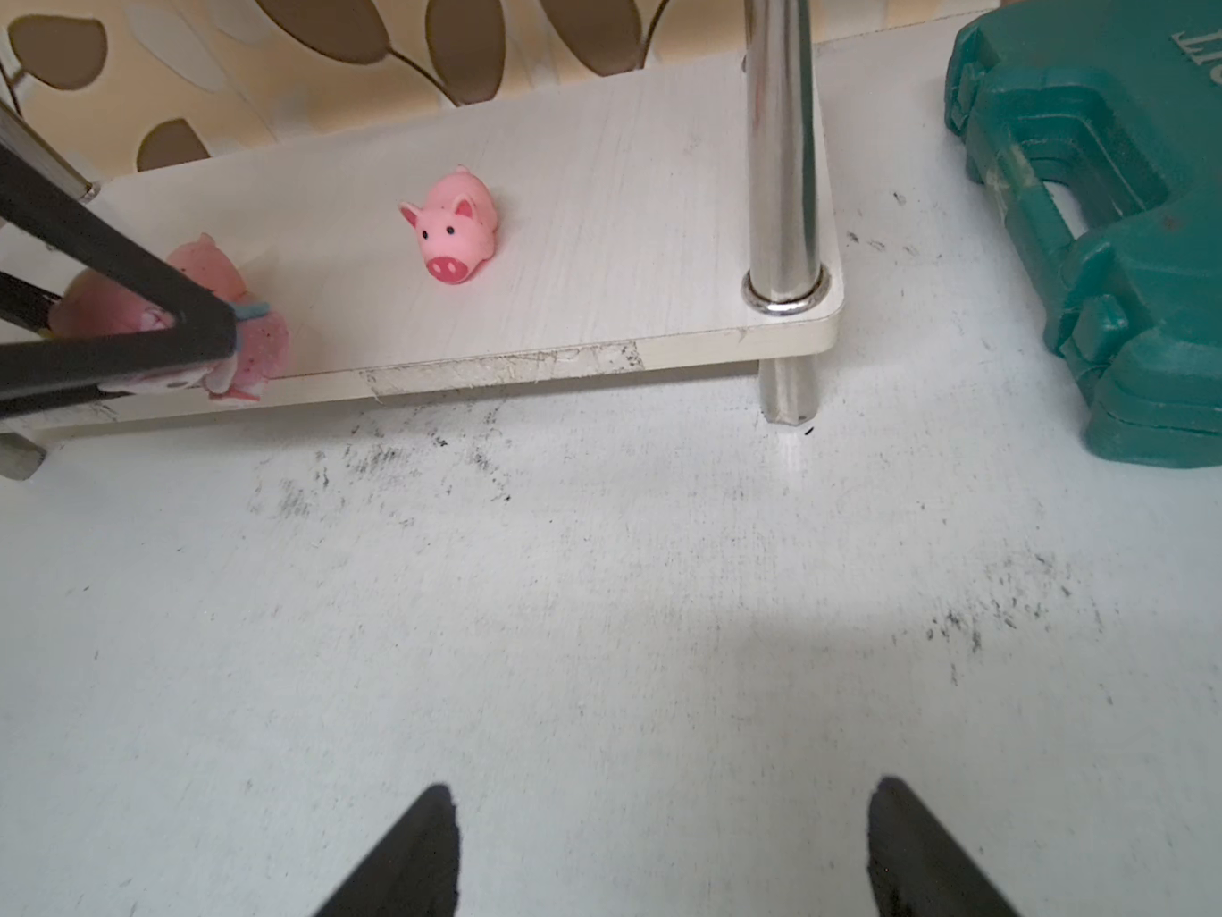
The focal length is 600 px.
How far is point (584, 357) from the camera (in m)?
0.24
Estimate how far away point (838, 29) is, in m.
0.46
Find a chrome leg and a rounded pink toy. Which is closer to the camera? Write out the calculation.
Chrome leg: at (13, 463), depth ≈ 37.6 cm
Rounded pink toy: at (454, 222), depth ≈ 25.4 cm
Compare the depths: 25.4 < 37.6
Closer to the camera: rounded pink toy
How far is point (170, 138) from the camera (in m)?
0.55
